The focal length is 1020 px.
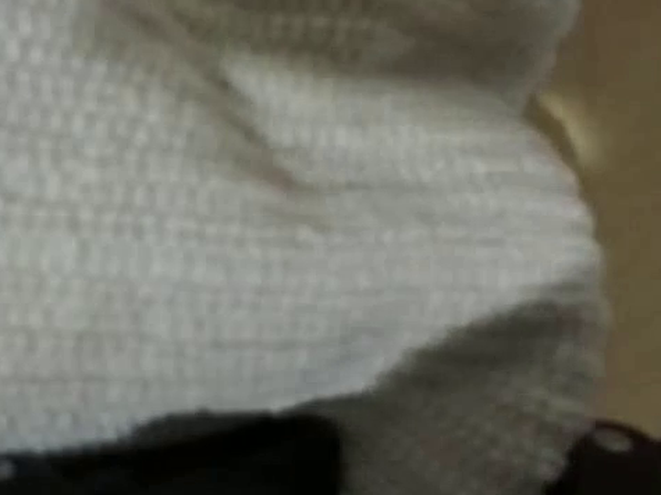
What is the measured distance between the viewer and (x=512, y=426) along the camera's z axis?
129 mm

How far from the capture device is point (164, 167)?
106mm

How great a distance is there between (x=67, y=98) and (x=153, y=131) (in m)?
0.010

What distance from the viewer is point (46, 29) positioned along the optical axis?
0.099 metres

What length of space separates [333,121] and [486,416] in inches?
1.60

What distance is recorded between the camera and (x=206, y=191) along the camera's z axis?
10.9 centimetres

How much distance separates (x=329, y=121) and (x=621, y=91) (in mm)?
65

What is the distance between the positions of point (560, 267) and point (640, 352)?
6.5cm

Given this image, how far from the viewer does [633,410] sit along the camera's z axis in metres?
0.189

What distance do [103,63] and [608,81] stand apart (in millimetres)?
93

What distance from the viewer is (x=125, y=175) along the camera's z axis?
0.341ft

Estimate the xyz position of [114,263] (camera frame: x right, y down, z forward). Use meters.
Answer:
(-0.022, 0.002, 0.104)

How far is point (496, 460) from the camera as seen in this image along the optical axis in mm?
130

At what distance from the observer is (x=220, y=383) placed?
11.7 centimetres

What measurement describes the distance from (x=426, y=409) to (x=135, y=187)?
1.95 inches

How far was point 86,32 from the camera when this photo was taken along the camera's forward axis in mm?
102

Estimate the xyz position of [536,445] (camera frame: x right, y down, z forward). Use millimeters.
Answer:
(24, 24, 130)

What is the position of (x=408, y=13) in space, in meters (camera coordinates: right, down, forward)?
(0.009, -0.028, 0.128)
